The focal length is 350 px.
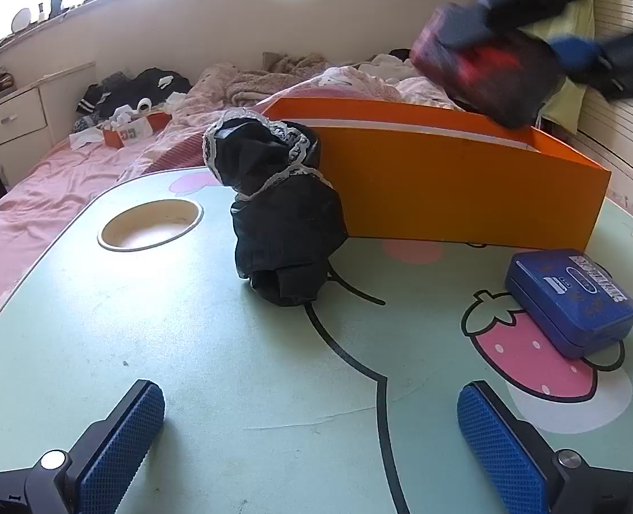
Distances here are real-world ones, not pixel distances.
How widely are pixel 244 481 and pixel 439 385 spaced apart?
77 millimetres

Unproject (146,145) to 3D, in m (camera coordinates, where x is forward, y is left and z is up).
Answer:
(0.907, 0.499, 0.340)

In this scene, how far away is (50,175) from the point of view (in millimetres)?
793

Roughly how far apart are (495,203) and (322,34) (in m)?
1.31

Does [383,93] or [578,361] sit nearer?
[578,361]

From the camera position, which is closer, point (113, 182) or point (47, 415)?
point (47, 415)

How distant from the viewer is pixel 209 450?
9.6 centimetres

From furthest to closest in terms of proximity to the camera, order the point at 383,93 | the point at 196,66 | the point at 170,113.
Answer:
the point at 196,66
the point at 170,113
the point at 383,93

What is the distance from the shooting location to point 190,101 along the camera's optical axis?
3.324 ft

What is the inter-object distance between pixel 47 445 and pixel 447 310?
183 millimetres

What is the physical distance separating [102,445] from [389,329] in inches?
4.59

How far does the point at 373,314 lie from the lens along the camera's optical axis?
15.2 centimetres

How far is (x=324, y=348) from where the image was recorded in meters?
0.13

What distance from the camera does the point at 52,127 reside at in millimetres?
965

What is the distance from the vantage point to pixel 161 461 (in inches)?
3.56

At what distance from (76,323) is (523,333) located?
21.8 centimetres

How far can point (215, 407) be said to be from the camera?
11.0 centimetres

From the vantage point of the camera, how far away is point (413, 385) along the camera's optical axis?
0.12 m

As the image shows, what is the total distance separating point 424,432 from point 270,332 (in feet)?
0.24

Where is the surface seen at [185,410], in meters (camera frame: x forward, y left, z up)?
(0.108, 0.046, -0.054)

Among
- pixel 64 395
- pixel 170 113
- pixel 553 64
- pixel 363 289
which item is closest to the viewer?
pixel 553 64

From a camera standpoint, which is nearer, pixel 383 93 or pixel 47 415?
pixel 47 415

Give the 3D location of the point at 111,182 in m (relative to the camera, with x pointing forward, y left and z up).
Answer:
(0.708, 0.483, 0.186)
